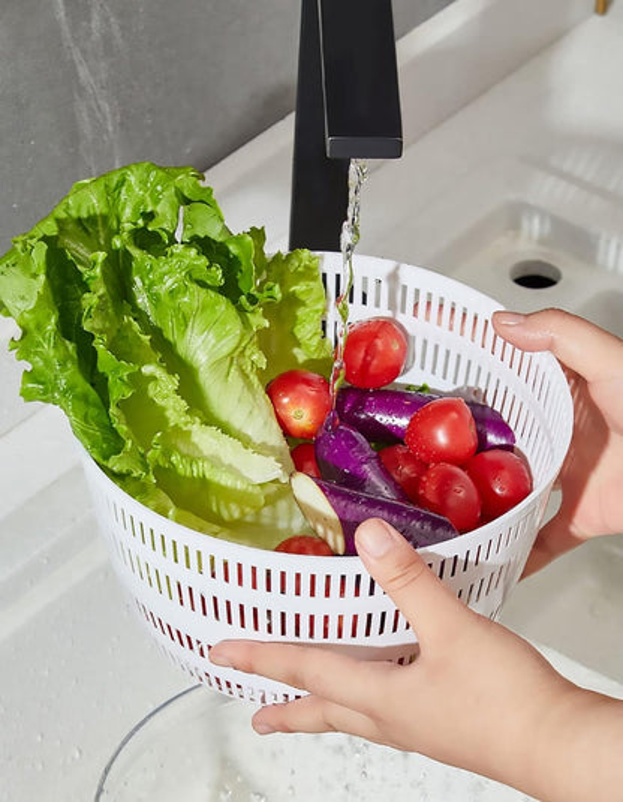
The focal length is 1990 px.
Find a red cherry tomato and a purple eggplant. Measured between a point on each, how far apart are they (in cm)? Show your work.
Red cherry tomato: at (499, 480), depth ~ 94.5 cm
Purple eggplant: at (400, 411), depth ~ 97.9 cm
Offset in the image plane ~ 5.6 cm
Depth offset = 97.9 - 94.5 = 3.4 cm
Distance = sqrt(offset in the image plane**2 + depth offset**2) = sqrt(5.6**2 + 3.4**2) = 6.6 cm
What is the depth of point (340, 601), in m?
0.845
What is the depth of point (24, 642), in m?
1.052
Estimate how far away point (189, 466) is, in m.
0.900
